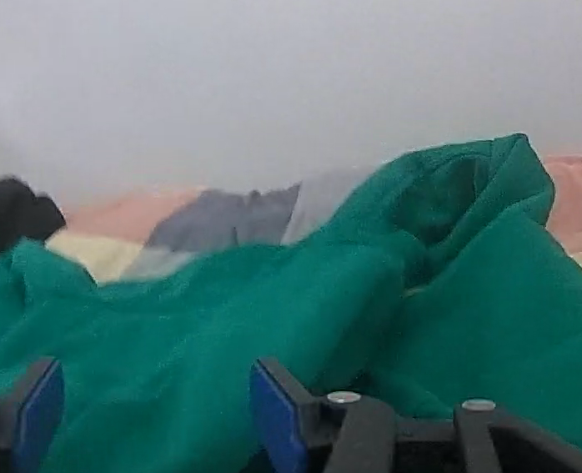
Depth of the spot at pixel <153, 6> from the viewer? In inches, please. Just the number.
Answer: 65.3
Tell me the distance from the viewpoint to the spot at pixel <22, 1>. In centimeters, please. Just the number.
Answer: 169.8
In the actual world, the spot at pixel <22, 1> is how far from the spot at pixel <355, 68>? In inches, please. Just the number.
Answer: 39.9
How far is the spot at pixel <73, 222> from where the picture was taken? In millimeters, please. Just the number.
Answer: 732
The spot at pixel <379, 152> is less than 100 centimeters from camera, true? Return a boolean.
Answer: false
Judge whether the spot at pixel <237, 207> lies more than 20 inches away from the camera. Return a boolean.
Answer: true
